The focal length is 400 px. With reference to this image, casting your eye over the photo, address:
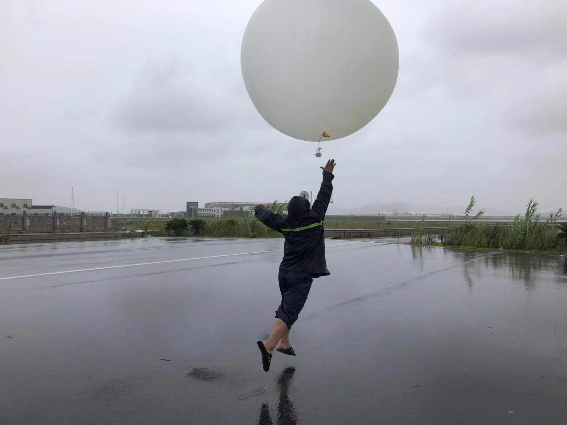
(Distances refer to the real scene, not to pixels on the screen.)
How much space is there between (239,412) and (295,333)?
1.89 metres

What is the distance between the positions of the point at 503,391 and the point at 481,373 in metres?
0.35

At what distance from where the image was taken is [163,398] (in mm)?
2971

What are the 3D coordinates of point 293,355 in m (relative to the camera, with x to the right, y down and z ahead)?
(0.10, 1.40, 3.94)

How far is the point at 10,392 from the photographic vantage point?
300 centimetres

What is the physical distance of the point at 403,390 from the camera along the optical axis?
3.16m

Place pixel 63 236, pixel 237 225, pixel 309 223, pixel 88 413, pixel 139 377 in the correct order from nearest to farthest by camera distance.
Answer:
pixel 88 413 → pixel 139 377 → pixel 309 223 → pixel 63 236 → pixel 237 225

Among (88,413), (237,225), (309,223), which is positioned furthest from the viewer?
(237,225)

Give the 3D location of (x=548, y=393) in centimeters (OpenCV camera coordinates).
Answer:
(206, 141, 312)

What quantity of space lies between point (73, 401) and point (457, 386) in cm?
295

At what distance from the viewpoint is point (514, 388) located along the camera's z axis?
3225mm

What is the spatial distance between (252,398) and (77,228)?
22616mm

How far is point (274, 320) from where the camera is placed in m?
5.14

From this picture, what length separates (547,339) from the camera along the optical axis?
4.50 m

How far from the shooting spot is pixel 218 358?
378cm

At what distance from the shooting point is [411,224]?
5741 centimetres

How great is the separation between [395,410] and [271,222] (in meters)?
2.00

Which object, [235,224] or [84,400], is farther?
[235,224]

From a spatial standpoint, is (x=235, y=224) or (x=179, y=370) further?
(x=235, y=224)

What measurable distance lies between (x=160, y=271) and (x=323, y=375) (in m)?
6.13

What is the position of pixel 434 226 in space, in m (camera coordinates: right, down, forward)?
(12.75, 1.15, 33.94)

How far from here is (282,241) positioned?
18.6m
